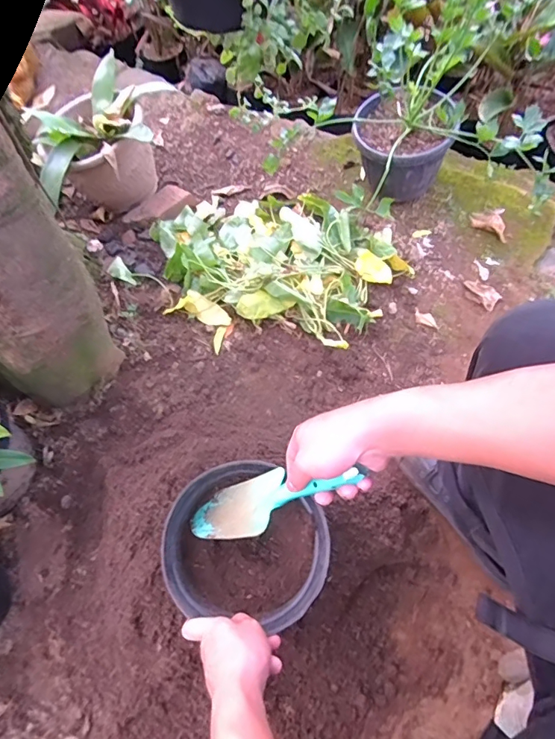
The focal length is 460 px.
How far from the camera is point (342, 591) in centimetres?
60.4

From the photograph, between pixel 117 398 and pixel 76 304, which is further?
pixel 117 398

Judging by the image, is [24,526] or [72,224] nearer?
[24,526]

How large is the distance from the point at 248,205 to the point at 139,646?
30.70 inches

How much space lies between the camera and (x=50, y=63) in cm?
138.4

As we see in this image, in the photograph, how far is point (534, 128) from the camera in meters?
0.785

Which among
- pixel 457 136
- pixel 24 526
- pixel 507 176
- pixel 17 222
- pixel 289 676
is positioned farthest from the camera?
pixel 507 176

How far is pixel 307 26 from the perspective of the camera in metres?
0.546

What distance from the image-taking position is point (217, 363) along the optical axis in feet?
2.676

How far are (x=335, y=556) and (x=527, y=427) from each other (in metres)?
0.383

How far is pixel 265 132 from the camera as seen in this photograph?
1.076 meters

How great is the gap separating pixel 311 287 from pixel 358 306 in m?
0.092

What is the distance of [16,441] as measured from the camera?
0.725 metres

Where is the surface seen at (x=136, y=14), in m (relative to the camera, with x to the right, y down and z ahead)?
(-0.459, -1.159, 1.481)

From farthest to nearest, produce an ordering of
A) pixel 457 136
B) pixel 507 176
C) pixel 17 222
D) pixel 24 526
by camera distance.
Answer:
1. pixel 507 176
2. pixel 457 136
3. pixel 24 526
4. pixel 17 222

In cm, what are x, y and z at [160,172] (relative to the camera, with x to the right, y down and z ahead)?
(-28.0, -47.0, 108.5)

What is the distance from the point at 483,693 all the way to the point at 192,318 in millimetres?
716

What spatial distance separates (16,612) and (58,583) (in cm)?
6.7

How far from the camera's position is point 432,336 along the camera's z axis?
817mm

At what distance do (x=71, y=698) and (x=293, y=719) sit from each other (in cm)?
29.3

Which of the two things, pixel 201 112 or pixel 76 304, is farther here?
pixel 201 112

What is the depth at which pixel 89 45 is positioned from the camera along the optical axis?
5.039 ft

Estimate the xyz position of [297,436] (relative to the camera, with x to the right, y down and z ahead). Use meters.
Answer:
(0.017, 0.057, 0.389)
